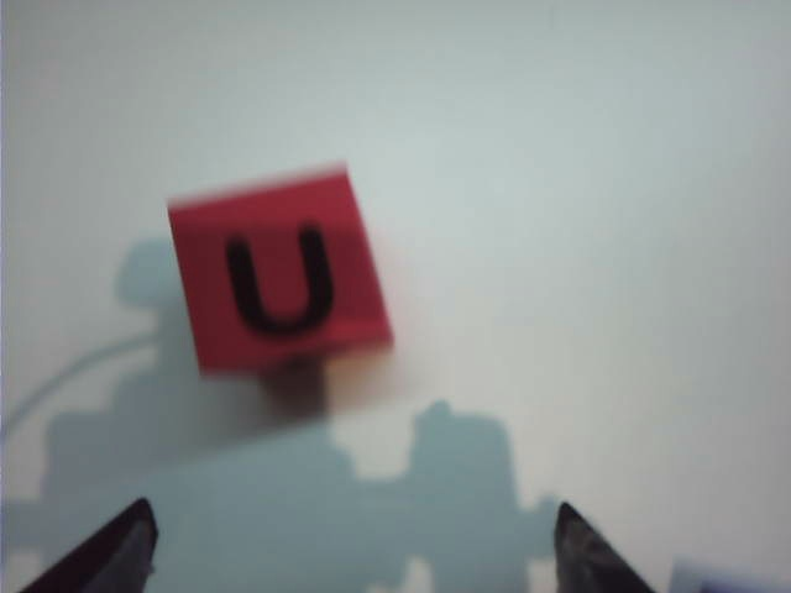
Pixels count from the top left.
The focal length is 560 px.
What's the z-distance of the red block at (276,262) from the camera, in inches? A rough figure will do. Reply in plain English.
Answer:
In camera coordinates, the red block at (276,262) has a depth of 6 inches.
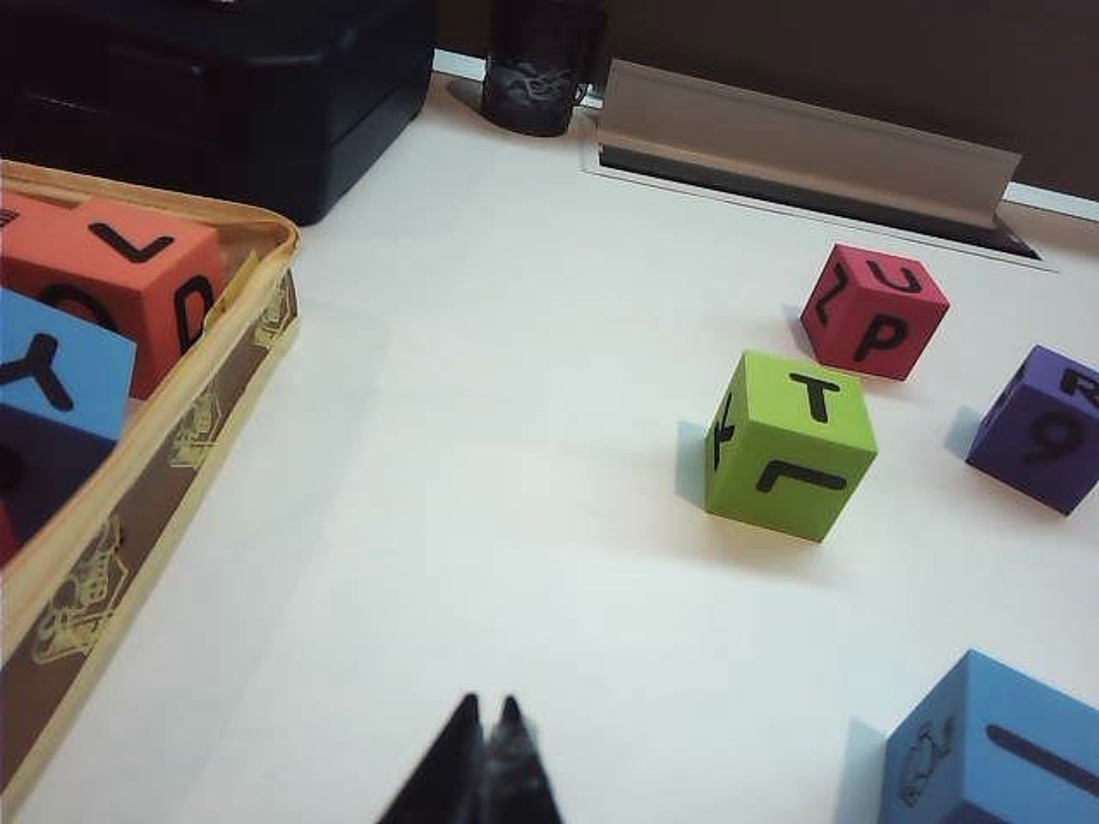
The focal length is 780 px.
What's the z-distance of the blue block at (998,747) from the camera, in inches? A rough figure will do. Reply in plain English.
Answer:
In camera coordinates, the blue block at (998,747) has a depth of 8 inches.
